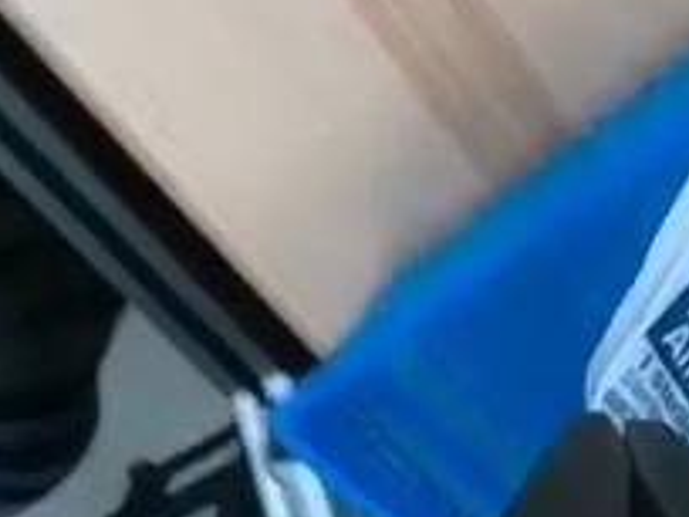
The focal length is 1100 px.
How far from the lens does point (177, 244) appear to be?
29.2cm

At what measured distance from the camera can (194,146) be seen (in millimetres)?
282

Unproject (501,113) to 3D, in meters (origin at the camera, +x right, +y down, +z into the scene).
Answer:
(0.038, -0.035, 0.263)

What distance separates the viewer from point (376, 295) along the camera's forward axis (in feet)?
0.961

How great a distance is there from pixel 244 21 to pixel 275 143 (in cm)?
3.0

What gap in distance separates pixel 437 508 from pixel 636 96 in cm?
10.6

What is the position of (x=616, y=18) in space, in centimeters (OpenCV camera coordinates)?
(6.2, -5.5, 24.7)

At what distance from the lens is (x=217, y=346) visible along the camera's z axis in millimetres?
301

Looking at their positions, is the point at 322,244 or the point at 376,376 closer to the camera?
the point at 376,376

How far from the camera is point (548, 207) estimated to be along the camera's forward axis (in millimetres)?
220

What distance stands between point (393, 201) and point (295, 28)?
4.8 centimetres

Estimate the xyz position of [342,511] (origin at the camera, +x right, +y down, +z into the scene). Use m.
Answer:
(0.000, 0.062, 0.272)

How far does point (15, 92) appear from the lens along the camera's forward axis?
27.6 centimetres

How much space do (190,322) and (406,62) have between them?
0.091m

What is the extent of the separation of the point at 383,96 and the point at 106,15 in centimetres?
6.6

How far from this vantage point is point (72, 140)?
28.2 cm

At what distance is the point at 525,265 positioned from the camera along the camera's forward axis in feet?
0.784

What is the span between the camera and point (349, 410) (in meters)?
0.243
